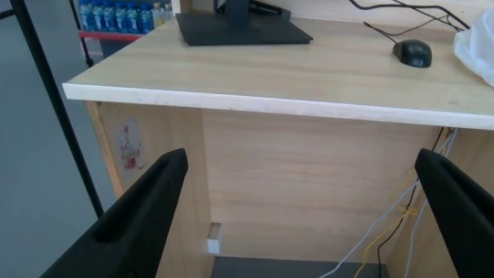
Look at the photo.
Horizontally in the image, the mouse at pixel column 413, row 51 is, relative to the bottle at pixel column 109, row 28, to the right.
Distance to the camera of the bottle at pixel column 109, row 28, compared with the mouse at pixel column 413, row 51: farther.
